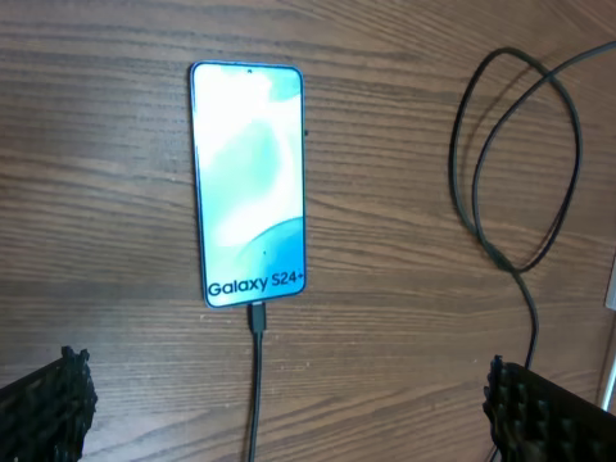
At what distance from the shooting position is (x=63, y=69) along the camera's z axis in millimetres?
224

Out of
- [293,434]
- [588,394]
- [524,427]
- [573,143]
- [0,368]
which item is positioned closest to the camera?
[524,427]

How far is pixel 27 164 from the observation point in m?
0.22

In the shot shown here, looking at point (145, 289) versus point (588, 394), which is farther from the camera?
point (588, 394)

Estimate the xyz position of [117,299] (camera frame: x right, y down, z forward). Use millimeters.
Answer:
(-119, 43, 256)

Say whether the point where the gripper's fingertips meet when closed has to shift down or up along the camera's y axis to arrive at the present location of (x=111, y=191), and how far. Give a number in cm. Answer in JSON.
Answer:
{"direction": "up", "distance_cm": 5.7}

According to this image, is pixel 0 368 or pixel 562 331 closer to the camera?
pixel 0 368

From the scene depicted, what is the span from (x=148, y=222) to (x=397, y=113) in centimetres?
20.5

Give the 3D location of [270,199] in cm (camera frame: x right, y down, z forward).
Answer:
(-2.6, -2.1, 28.3)

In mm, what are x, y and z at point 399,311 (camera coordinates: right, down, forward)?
(80, 70, 366)

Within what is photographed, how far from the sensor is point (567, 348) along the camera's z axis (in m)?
0.50

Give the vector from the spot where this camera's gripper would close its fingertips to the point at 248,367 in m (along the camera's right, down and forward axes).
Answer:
(-0.040, 0.067, 0.211)

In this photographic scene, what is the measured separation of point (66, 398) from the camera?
3.27 inches

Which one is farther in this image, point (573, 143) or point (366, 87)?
point (573, 143)

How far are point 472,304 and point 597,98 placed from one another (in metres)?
0.26

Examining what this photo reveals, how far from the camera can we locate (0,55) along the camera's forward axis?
210 mm

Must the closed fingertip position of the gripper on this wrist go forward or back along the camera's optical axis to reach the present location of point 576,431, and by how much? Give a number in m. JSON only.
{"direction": "back", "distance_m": 0.027}

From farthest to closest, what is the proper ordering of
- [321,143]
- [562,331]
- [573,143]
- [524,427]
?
1. [562,331]
2. [573,143]
3. [321,143]
4. [524,427]

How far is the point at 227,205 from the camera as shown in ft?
0.89

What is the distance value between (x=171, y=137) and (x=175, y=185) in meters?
0.03

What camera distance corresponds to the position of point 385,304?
357mm

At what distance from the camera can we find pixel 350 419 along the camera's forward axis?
36.1 cm

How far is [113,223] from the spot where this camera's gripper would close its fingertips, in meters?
0.19

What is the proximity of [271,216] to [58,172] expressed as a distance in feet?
0.43

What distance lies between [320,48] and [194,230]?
15.4 cm

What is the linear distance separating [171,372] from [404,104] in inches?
10.43

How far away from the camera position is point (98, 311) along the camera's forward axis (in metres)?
0.25
